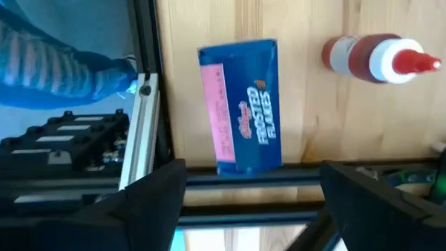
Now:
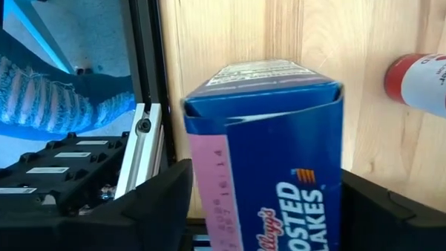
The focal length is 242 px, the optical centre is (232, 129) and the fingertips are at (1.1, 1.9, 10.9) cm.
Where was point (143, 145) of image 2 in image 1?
[146, 105]
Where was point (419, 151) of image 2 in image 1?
[349, 109]
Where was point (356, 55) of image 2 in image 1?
[301, 37]
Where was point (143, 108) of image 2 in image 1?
[144, 77]
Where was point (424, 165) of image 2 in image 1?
[353, 119]
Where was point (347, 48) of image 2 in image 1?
[295, 32]
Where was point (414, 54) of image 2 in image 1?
[340, 36]
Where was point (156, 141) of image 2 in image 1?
[155, 104]
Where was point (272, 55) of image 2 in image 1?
[241, 36]
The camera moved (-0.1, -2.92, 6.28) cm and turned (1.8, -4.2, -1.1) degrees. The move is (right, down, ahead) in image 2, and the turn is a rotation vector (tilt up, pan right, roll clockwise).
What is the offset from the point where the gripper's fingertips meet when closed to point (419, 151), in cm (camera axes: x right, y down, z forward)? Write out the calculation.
Match in image 1: (349, 109)
Lens distortion: small
Without the rotation = (349, 109) rotated by (-1.8, 4.2, 1.1) degrees = (372, 119)
Disparity in x = 372 - 419 = -47 px
Pixels from centre = 372 - 232 = 140 px
Depth = (focal length * move right - pixels from centre * move ahead) / disparity = (242 * (-0.1) - 140 * 6.28) / (-47) = (-24.2 - 879.2) / (-47) = -903.4 / (-47) = 19.2 cm
Right of the camera: about 15.0 cm
Down from the camera: about 1.8 cm
Offset = (right, down, depth) - fingertips = (15.0, 1.8, 19.2) - (1.1, 1.9, 10.9) = (13.9, -0.1, 8.3) cm
Would closing now pinch that exact spot? no
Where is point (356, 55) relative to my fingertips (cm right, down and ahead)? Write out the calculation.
Match in image 1: (301, 37)
Lens distortion: small
Without the rotation = (301, 37) rotated by (-1.8, 4.2, 1.1) degrees = (321, 45)
Disparity in x = 321 - 356 = -35 px
Pixels from centre = 321 - 232 = 89 px
Depth = (focal length * move right - pixels from centre * move ahead) / disparity = (242 * (-0.1) - 89 * 6.28) / (-35) = (-24.2 - 558.92) / (-35) = -583.12 / (-35) = 16.7 cm
Right of the camera = (x - centre x) * depth / focal length = (356 - 232) * 16.7 / 242 = 8.6 cm
Down from the camera = (y - centre y) * depth / focal length = (55 - 129) * 16.7 / 242 = -5.1 cm
Offset = (right, down, depth) - fingertips = (8.6, -5.1, 16.7) - (1.1, 1.9, 10.9) = (7.5, -7.0, 5.8) cm
Would closing now pinch that exact spot? no
